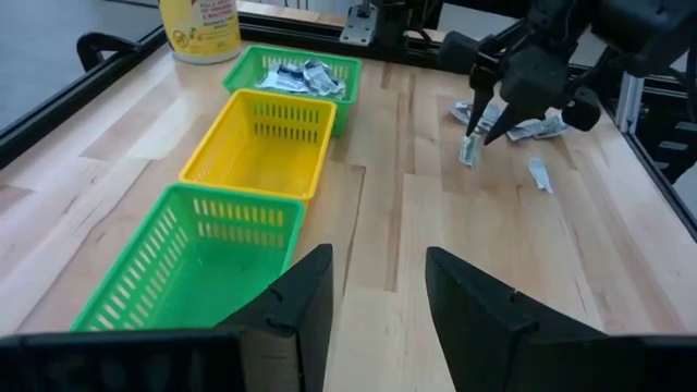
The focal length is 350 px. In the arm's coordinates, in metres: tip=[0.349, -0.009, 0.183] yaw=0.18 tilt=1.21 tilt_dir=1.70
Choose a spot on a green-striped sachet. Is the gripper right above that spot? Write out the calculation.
Green-striped sachet: pixel (469, 149)
Going straight down, the gripper lands: below the image
Offset right in the image: about 0.155 m
Offset up in the image: about 0.301 m
Image right, in the arm's axes = (cos(yaw), sin(yaw)) = (cos(0.18), sin(0.18)) = (0.984, 0.179)
Image up, in the arm's axes = (-sin(yaw), cos(yaw)) = (-0.179, 0.984)
Move = offset right * image right + offset up * image up = 0.155 * (0.984, 0.179) + 0.301 * (-0.179, 0.984) = (0.099, 0.324) m
New position = tip + move = (0.349, -0.009) + (0.099, 0.324) = (0.448, 0.315) m
Length of the move = sqrt(0.099^2 + 0.324^2) = 0.339 m
Lined up (within 0.02 m)? 0.339 >= 0.02, so no
